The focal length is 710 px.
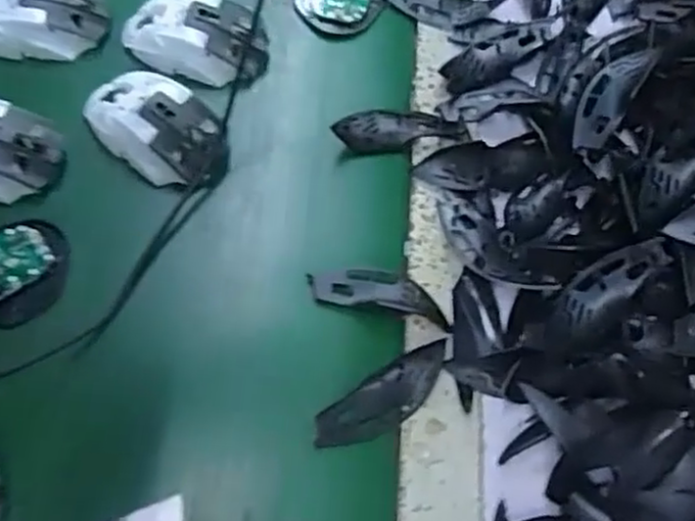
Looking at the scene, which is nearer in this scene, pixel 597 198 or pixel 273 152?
pixel 597 198

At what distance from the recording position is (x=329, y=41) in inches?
22.91

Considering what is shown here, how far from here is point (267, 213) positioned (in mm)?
590

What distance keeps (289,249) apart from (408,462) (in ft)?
0.753

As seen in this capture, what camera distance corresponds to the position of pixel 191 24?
542 millimetres

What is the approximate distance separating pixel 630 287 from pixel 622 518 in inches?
5.37

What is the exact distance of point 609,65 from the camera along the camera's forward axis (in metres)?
0.521

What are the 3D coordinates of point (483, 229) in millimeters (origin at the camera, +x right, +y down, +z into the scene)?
(94, -21, 490)

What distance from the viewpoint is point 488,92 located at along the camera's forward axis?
551mm

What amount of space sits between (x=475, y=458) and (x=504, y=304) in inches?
4.16

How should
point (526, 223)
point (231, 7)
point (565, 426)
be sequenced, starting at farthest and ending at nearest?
point (231, 7) > point (526, 223) > point (565, 426)

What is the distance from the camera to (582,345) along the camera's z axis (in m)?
0.443

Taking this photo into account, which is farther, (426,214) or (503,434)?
(426,214)

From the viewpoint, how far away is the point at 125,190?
0.535 meters

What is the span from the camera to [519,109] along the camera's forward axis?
52.5cm

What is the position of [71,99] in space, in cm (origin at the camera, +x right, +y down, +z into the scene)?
(-22.5, -13.2, 57.7)

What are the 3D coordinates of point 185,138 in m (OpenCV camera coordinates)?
(-0.117, -0.088, 0.511)

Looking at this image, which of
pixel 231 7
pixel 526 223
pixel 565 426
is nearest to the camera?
pixel 565 426

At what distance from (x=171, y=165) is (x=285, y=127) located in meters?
0.105

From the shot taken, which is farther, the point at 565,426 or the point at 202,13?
the point at 202,13

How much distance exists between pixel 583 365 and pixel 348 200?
0.231 m

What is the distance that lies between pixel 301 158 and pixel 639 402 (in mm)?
311

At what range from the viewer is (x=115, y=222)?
53.8cm
